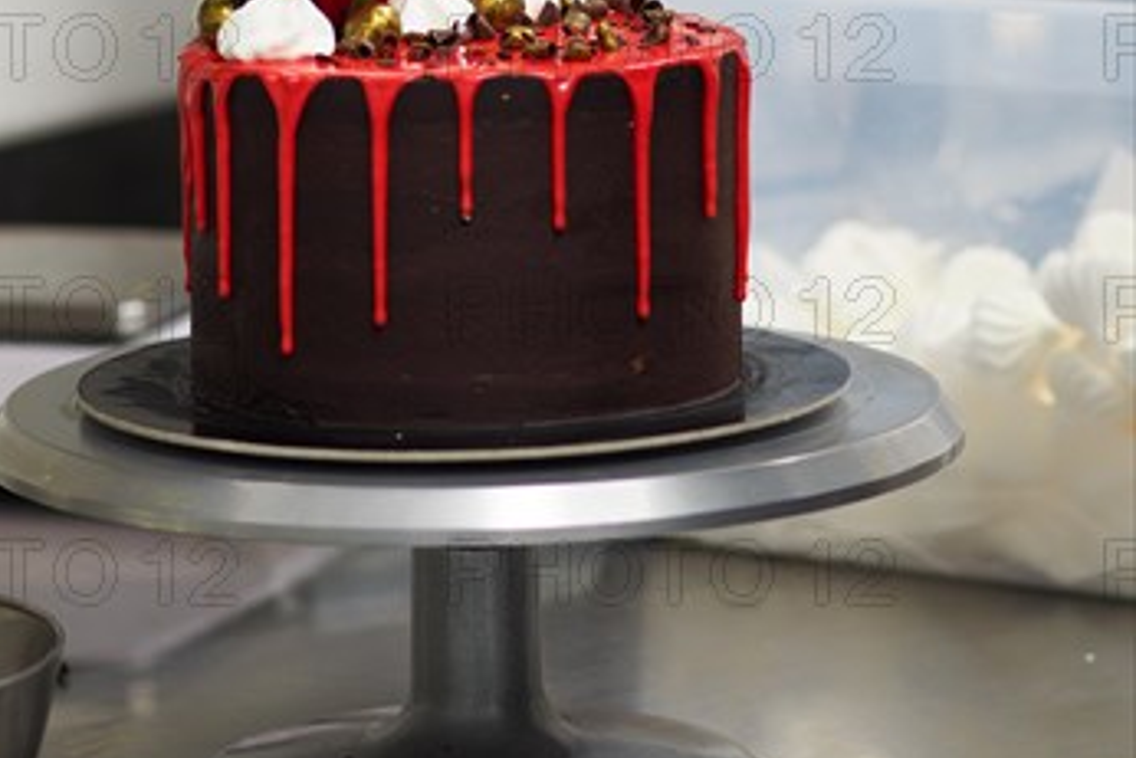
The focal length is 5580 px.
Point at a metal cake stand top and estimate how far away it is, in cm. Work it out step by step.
Pixel: (487, 490)
Edges: (1, 484), (960, 444)
Span in pixels = √((960 - 1)² + (484 - 444)²) = 960 px
True span ≈ 30.7 cm
Depth = focal length · true span / span in pixels = 5580 · 30.7 / 960 = 178.4 cm
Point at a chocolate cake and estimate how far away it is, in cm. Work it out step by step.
Pixel: (471, 231)
Edges: (188, 264), (746, 198)
Span in pixels = √((746 - 188)² + (264 - 198)²) = 562 px
True span ≈ 18.2 cm
Depth = focal length · true span / span in pixels = 5580 · 18.2 / 562 = 180.7 cm
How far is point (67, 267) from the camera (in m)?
2.403
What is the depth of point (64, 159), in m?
2.917
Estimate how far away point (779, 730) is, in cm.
202.3
